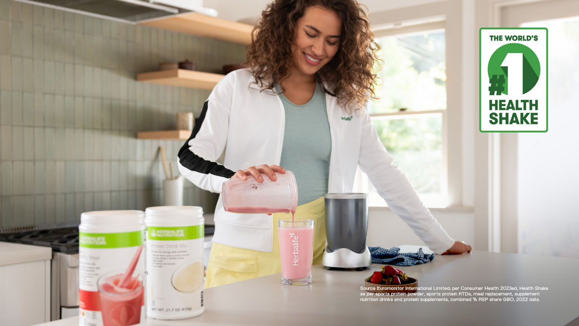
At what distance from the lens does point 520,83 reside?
3.08 metres

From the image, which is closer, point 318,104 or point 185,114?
point 318,104

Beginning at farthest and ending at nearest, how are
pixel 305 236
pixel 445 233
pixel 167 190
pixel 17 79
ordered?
pixel 167 190, pixel 17 79, pixel 445 233, pixel 305 236

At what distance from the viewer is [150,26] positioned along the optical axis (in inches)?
127

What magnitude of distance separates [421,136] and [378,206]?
1.73 feet

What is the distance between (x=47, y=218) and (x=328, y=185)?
184cm

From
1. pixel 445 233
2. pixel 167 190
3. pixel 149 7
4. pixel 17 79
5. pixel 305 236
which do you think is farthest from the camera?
pixel 167 190

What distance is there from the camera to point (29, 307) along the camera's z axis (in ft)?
6.70

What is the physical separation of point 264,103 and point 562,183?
2138 millimetres

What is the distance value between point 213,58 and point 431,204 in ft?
5.80

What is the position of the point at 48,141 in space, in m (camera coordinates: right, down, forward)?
(-1.26, -0.11, 2.75)

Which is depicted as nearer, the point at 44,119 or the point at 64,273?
the point at 64,273

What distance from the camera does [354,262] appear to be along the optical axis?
129cm

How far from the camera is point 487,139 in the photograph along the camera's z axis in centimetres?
299

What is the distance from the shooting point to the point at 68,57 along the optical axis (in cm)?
284

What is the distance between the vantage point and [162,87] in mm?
3357

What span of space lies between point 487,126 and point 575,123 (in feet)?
1.47

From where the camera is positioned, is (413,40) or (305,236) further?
(413,40)

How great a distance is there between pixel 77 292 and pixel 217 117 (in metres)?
1.12

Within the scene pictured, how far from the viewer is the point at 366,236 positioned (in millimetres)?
1301

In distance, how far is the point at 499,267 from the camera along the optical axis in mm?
1370

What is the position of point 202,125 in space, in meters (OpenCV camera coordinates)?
(-0.24, -0.10, 1.45)

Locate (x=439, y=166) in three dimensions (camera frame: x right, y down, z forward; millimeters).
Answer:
(951, 24, 3350)
